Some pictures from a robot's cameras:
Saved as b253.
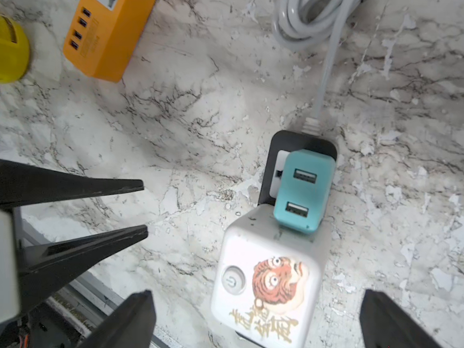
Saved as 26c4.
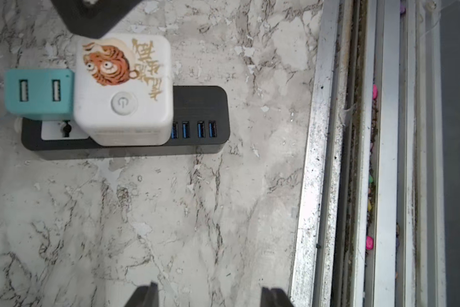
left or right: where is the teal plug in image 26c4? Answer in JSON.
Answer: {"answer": "left"}
